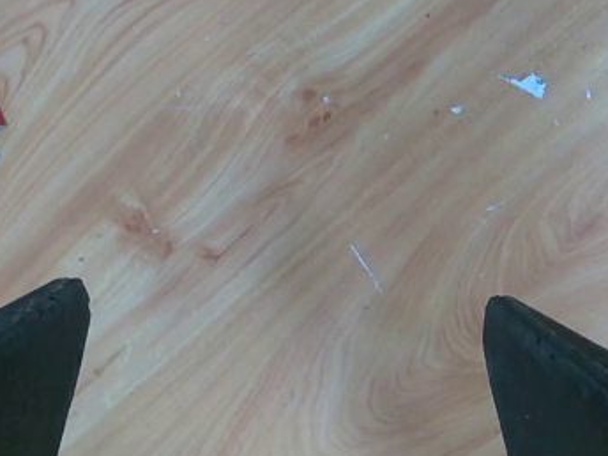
> How far do you reckon the surface at x=174, y=204 is from the surface at x=448, y=281? Tell me briefly.
approx 118 mm
> How far do you reckon the surface at x=518, y=352 is from the surface at x=281, y=96? Tell me briefly.
approx 177 mm
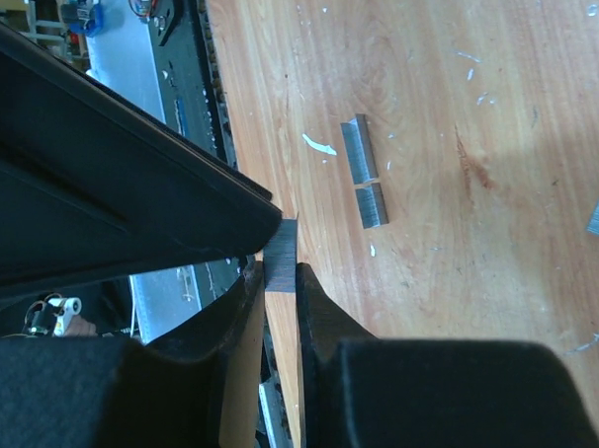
> How far do you reckon the surface at x=544, y=193 is from the surface at x=419, y=87? Tell me briefly.
approx 68 mm
> How far do you reckon the surface at x=248, y=110 is from the surface at x=235, y=263? Tell me briefly.
approx 142 mm
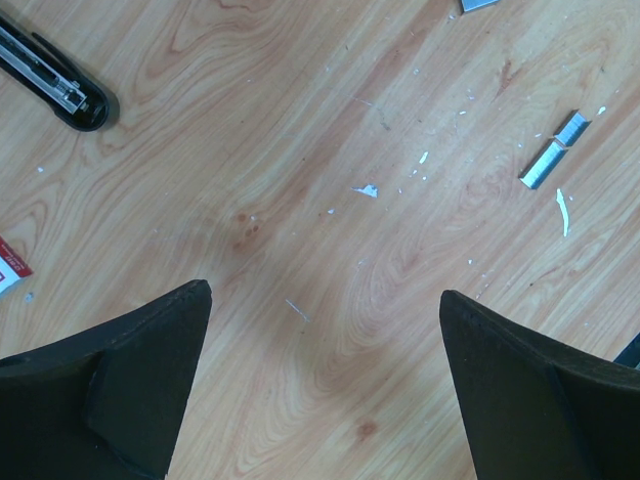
> How far do you reckon the surface at x=295, y=425 is from the surface at x=556, y=212? Tell me briefly.
approx 238 mm
> How far do you reckon the surface at x=96, y=14 is from the surface at x=540, y=226? Tell me briefly.
approx 315 mm
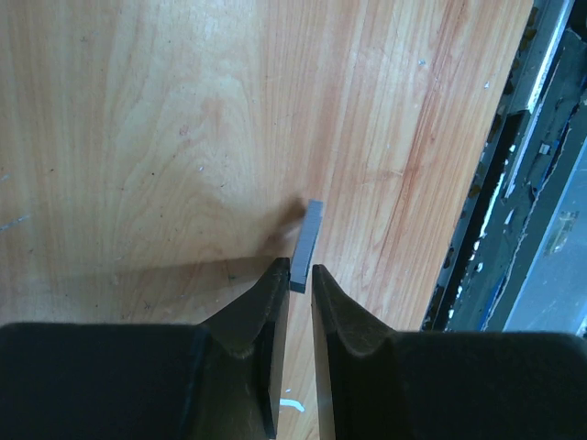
> How far do you reckon the surface at x=245, y=302 is from the surface at x=368, y=338? Tell me briefly.
approx 38 mm
> How far do you reckon the surface at x=125, y=280 is from the surface at x=297, y=373? Tell me briefly.
approx 110 mm
